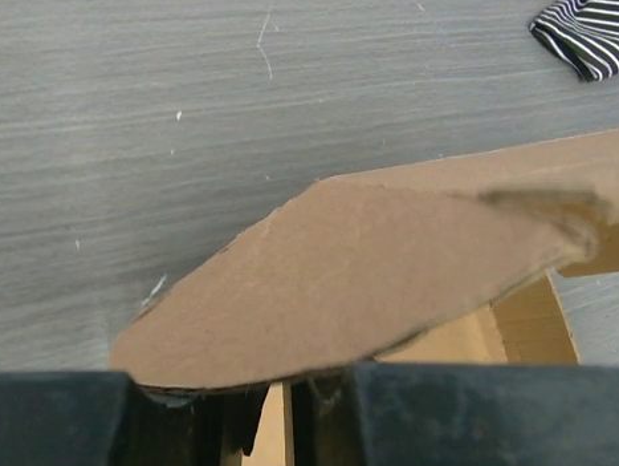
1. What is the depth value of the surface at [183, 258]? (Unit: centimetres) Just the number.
33.8
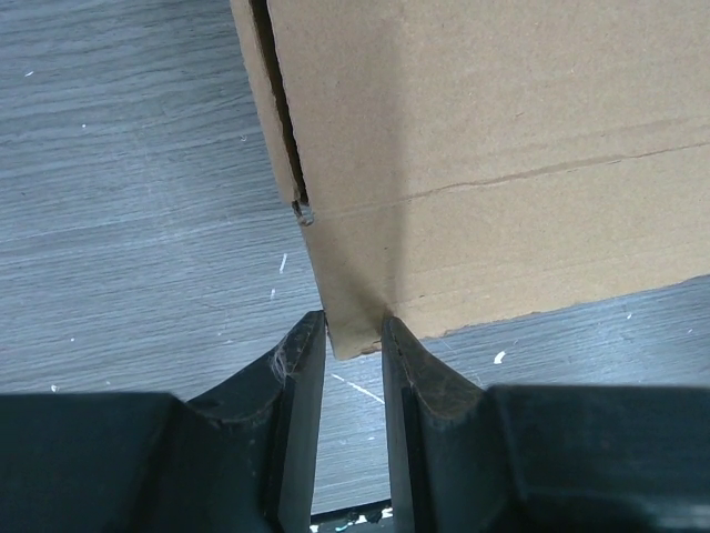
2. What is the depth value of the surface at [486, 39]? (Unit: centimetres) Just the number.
11.2
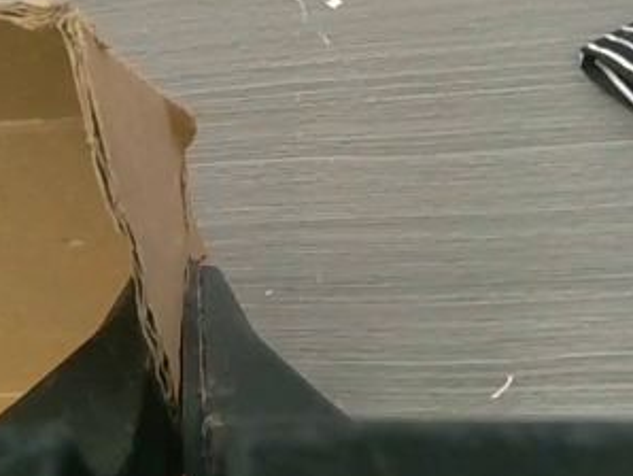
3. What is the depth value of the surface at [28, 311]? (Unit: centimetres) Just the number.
22.1
